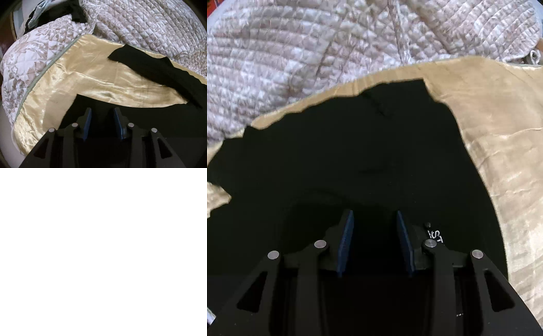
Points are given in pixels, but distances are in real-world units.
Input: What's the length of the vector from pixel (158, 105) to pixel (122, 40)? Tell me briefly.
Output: Estimated: 324 millimetres.
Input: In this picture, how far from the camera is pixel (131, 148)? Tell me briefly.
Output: Pixel (131, 148) sits about 46 millimetres away.
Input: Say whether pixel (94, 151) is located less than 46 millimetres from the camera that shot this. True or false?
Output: False.
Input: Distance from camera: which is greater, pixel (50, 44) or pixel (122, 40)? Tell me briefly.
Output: Looks like pixel (122, 40).
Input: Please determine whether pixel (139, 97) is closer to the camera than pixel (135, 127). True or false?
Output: False.
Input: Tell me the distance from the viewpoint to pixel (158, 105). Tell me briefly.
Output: Looks like 139 millimetres.
